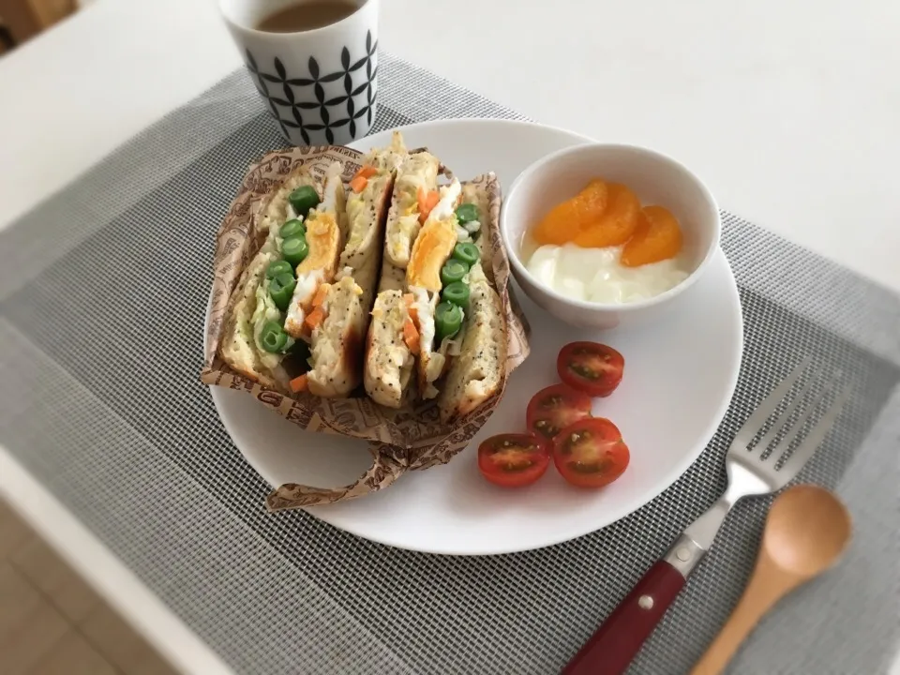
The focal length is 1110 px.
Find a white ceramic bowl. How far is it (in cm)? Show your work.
Position in the image: (646, 187)
Opposite edges: (500, 224), (719, 218)
Span in the image = √((719 - 500)² + (224 - 218)²) = 219 px
Actual span ≈ 10.2 cm
Depth = focal length × actual span / span in the image = 1110 × 10.2 / 219 = 51.7 cm
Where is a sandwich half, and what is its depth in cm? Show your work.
Position in the image: (352, 280)
Opposite edges: (324, 397), (396, 136)
Span in the image = √((396 - 324)² + (397 - 136)²) = 271 px
Actual span ≈ 11.9 cm
Depth = focal length × actual span / span in the image = 1110 × 11.9 / 271 = 48.7 cm
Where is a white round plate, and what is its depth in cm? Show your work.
Position in the image: (545, 509)
Opposite edges: (275, 517), (740, 307)
Span in the image = √((740 - 275)² + (517 - 307)²) = 510 px
Actual span ≈ 21.5 cm
Depth = focal length × actual span / span in the image = 1110 × 21.5 / 510 = 46.8 cm
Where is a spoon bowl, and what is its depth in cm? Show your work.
Position in the image: (806, 531)
Opposite edges: (787, 571), (826, 489)
Span in the image = √((826 - 787)² + (571 - 489)²) = 91 px
Actual span ≈ 3.6 cm
Depth = focal length × actual span / span in the image = 1110 × 3.6 / 91 = 43.9 cm
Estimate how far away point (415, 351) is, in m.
0.47
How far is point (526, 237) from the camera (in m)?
0.53
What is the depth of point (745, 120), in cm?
60.9
